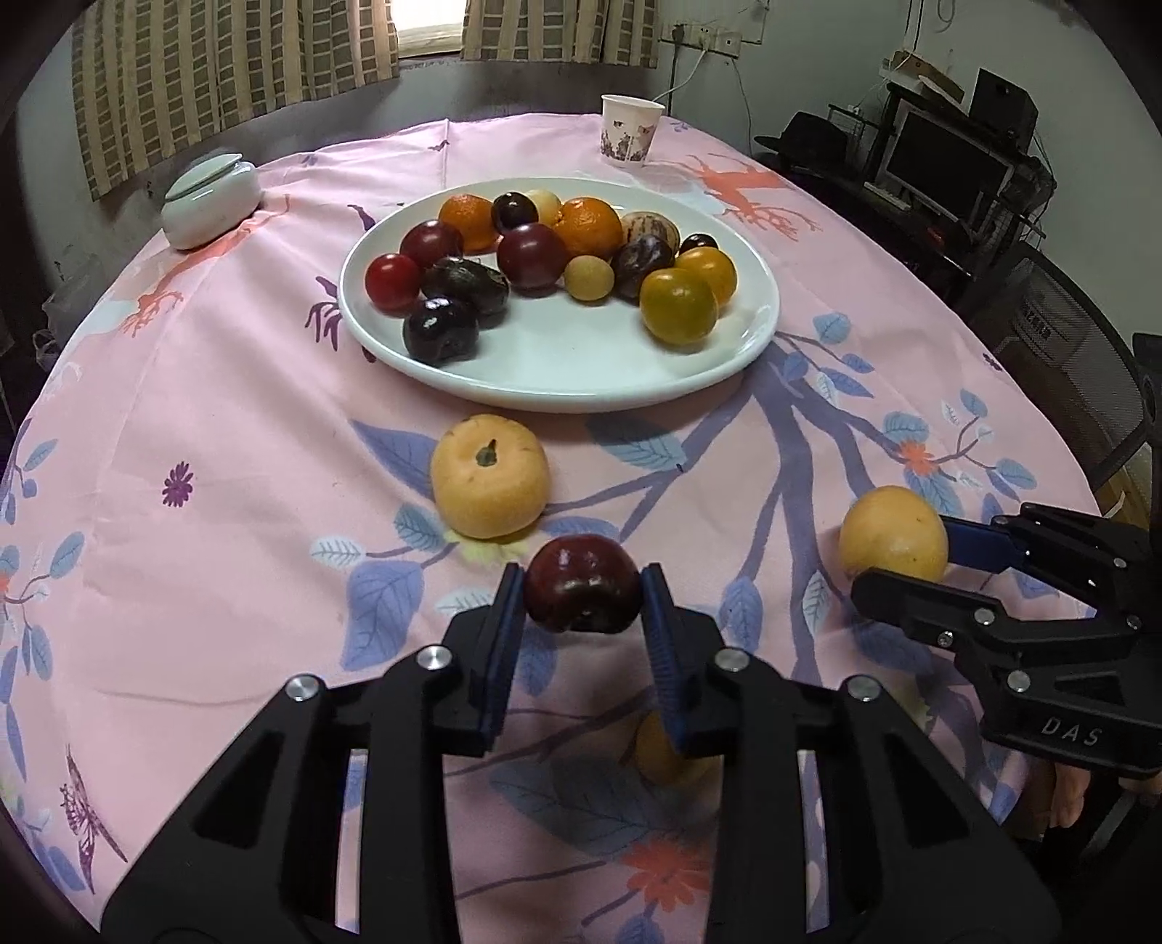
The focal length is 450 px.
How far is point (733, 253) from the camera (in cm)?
26.4
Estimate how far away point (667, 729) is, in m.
0.075
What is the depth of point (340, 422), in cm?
18.1
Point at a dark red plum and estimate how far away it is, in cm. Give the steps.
Position in the image: (582, 583)
Edges: (524, 581), (640, 585)
Span in the image = √((640 − 524)² + (585 − 581)²) = 116 px
Real span ≈ 3.1 cm
Depth = focal length × real span / span in the image = 450 × 3.1 / 116 = 12.0 cm
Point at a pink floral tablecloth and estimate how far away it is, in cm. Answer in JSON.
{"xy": [218, 523], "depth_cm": 15.0}
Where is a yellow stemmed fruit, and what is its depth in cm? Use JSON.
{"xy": [489, 476], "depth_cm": 14.9}
